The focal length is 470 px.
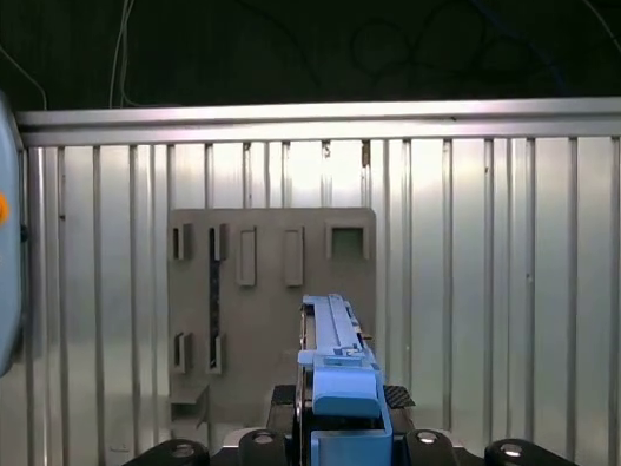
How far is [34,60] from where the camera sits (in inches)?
53.71

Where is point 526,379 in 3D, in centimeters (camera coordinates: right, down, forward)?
(21.1, 14.3, 45.7)

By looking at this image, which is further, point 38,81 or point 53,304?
point 38,81

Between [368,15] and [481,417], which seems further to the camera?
[368,15]

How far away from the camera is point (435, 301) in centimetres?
46.2

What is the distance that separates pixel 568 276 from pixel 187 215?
0.379m

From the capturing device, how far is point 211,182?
1.571 feet

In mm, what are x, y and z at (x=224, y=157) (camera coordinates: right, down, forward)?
(-87, -77, 473)

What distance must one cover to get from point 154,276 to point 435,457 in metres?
0.420

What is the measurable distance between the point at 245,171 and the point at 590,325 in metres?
0.371

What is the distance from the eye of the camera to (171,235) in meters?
0.448

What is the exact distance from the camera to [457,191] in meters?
0.459

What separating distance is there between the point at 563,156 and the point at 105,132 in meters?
0.460

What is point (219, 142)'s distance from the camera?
1.560 feet

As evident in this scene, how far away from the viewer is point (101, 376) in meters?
0.492

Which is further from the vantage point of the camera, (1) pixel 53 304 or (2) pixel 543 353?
(1) pixel 53 304

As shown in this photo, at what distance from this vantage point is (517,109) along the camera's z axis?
1.473ft

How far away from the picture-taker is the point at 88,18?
1.346m

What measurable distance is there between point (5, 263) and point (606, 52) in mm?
1434

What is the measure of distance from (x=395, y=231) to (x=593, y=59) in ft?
3.687

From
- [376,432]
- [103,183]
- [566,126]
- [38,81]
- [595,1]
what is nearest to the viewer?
[376,432]

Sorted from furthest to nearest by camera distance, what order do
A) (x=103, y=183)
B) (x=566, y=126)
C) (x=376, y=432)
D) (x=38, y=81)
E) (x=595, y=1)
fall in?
(x=38, y=81), (x=595, y=1), (x=103, y=183), (x=566, y=126), (x=376, y=432)

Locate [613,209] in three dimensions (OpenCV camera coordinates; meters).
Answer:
(0.292, -0.023, 0.449)
